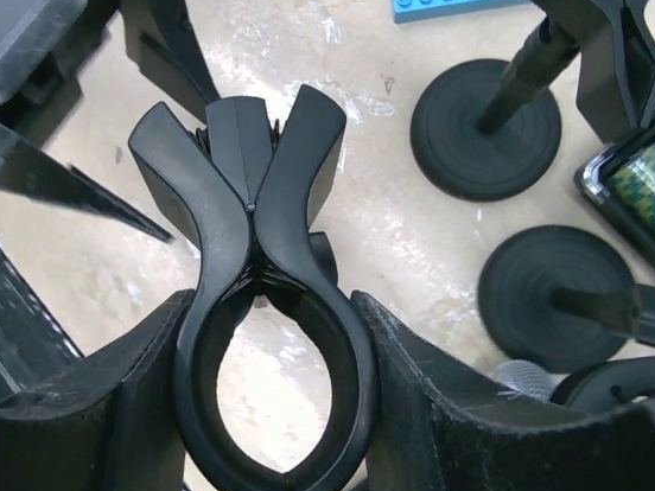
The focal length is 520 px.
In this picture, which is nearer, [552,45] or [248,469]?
[248,469]

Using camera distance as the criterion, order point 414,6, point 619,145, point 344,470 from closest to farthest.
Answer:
point 344,470 → point 619,145 → point 414,6

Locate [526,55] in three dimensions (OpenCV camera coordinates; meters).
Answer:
(0.097, -0.094, 0.262)

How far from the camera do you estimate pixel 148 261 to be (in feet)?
1.42

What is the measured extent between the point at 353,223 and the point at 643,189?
0.20 metres

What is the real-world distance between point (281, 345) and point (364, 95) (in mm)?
215

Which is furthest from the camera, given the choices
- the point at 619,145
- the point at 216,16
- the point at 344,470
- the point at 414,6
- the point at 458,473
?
the point at 216,16

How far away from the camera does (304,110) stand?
0.13 m

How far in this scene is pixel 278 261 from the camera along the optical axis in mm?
115

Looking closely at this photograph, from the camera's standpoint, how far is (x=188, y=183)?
11.9cm

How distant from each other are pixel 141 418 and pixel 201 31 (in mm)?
423

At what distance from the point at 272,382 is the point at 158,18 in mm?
298

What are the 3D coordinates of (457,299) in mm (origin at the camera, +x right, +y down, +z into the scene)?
(99, 42, 410)

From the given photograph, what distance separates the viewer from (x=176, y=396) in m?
0.10

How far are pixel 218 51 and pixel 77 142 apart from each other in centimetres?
15.0

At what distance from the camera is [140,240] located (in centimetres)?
43.3

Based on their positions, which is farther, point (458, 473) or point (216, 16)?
point (216, 16)

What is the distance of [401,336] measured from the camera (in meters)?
0.11

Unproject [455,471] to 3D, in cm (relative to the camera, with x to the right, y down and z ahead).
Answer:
(1.5, 2.7, 6.4)

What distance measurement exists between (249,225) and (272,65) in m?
0.35

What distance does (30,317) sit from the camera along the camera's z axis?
17.14 inches

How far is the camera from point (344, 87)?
1.391ft

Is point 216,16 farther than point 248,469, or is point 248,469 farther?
point 216,16
